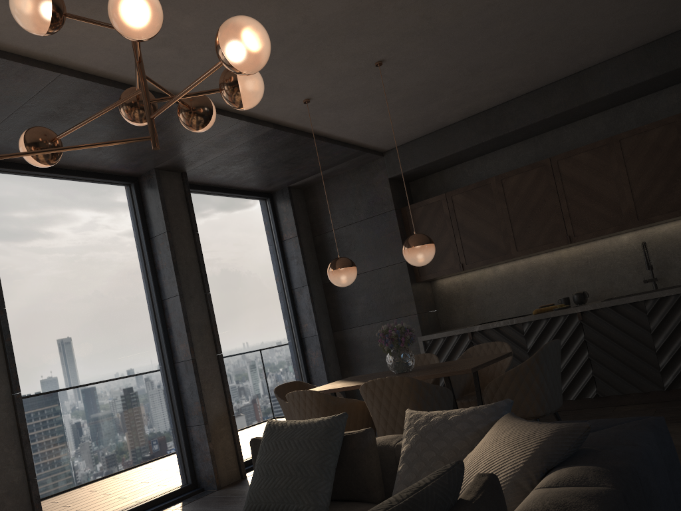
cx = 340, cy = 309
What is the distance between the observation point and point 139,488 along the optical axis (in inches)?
197

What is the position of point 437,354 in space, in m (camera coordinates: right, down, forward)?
(1.05, 0.49, 6.31)

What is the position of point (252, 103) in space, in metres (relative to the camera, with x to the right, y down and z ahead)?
(-0.37, -0.87, 2.49)

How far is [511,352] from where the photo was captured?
4.31 meters

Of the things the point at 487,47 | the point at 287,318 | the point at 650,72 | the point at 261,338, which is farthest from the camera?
the point at 287,318

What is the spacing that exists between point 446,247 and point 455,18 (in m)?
2.81

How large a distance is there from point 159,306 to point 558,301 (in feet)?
13.1

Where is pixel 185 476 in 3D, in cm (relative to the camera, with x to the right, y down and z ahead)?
(-142, 154, 540)

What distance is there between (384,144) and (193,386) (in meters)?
3.21

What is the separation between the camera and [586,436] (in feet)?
6.25

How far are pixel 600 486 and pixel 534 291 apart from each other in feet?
15.9

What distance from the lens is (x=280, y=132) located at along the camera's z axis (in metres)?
5.19

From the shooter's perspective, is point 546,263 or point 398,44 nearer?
point 398,44

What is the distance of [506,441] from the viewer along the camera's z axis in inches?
81.2

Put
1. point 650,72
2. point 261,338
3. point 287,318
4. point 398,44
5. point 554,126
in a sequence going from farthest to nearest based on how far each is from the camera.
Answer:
1. point 287,318
2. point 261,338
3. point 554,126
4. point 650,72
5. point 398,44

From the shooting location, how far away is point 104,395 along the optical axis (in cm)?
491

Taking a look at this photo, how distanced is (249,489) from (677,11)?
4.71 metres

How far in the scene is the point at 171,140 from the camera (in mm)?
4876

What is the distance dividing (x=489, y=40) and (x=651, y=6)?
48.0 inches

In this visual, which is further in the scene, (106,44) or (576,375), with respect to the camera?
(576,375)

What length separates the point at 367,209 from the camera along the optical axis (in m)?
6.77

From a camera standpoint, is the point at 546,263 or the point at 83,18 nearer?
the point at 83,18

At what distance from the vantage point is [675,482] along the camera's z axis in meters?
2.11
